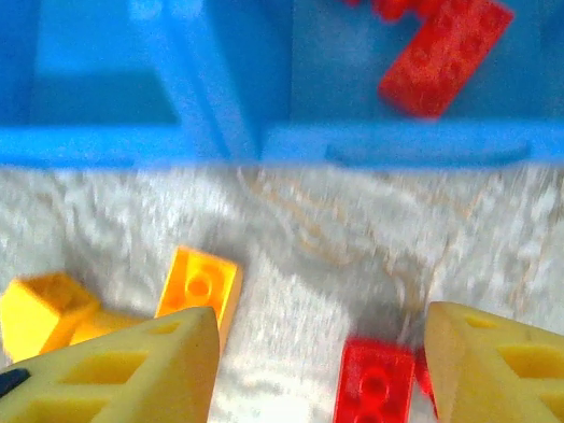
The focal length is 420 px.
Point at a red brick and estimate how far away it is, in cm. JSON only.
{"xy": [374, 381], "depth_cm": 18.3}
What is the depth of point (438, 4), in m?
0.185
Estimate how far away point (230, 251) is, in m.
0.219
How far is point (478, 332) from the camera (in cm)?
7.5
